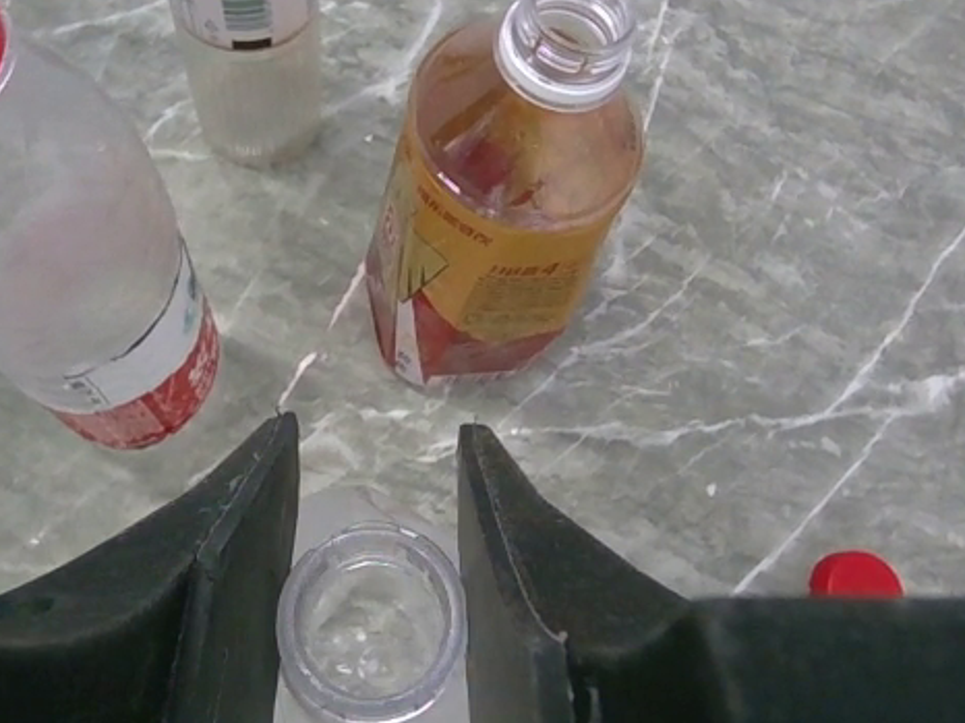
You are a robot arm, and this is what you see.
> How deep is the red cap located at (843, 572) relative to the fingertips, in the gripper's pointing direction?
approx. 66 mm
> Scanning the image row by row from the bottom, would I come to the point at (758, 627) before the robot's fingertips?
yes
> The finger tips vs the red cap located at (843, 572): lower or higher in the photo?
higher
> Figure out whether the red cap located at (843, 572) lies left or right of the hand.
right
